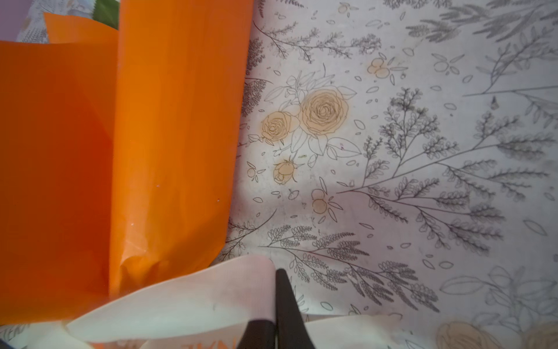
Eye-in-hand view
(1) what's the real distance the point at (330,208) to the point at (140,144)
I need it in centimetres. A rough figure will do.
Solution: 13 cm.
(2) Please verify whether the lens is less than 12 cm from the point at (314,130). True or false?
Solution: False.
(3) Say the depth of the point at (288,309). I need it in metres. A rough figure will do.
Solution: 0.07 m.
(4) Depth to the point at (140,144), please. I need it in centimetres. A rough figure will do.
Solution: 11 cm.
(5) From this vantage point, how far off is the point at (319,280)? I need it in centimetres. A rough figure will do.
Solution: 14 cm.
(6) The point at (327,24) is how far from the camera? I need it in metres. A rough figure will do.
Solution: 0.18 m.
